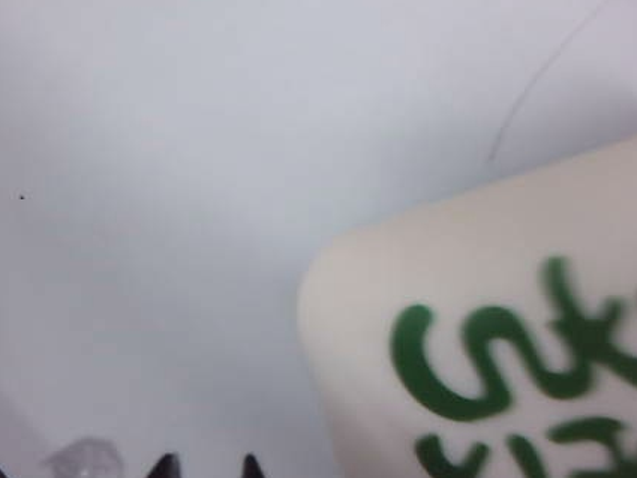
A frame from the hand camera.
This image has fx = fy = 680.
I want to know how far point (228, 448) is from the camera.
I'd say 0.228 m.
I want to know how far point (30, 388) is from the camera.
I'd say 0.256 m.
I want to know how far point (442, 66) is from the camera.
I'd say 0.193 m.
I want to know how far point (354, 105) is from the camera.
I'd say 0.203 m.
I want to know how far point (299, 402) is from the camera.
I'd say 0.218 m.
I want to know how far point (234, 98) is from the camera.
I'd say 0.217 m.
